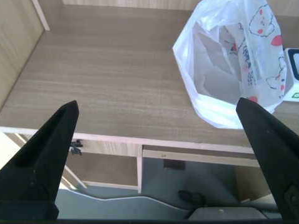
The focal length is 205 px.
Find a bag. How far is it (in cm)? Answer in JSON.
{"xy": [234, 61], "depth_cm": 51.9}
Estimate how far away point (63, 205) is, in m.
1.007
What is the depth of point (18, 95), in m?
0.461
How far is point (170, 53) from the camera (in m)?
0.548
